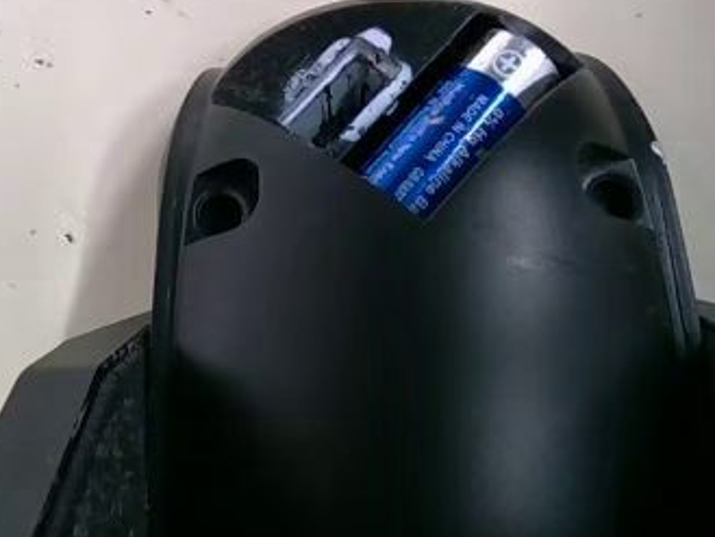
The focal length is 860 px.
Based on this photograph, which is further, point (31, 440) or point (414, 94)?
point (414, 94)

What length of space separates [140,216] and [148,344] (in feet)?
0.10

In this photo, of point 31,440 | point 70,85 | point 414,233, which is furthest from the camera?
point 70,85

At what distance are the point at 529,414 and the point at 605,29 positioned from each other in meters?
0.07

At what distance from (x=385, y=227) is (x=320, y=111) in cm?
1.7

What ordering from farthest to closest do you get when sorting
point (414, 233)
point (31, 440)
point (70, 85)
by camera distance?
point (70, 85)
point (414, 233)
point (31, 440)

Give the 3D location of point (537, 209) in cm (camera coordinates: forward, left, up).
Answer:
(9.0, -1.9, 0.6)

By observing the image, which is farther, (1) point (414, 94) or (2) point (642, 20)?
(2) point (642, 20)

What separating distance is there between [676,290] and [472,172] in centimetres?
2.5

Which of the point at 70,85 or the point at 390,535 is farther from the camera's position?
the point at 70,85

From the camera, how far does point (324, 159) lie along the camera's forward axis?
0.09 meters

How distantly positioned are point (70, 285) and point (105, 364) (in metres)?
0.04

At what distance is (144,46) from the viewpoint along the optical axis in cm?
12.4

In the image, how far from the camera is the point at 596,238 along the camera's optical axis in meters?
0.09

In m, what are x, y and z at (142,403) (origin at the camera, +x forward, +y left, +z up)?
(0.083, 0.021, -0.013)

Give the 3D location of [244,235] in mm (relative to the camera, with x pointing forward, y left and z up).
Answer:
(89, 12, 3)

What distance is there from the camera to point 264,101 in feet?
0.32

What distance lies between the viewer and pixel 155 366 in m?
0.09

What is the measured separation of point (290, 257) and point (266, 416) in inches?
0.65

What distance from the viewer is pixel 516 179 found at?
0.301 feet

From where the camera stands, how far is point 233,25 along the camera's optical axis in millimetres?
125

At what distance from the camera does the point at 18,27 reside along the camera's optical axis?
12.6 centimetres

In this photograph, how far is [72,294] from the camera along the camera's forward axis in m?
0.11
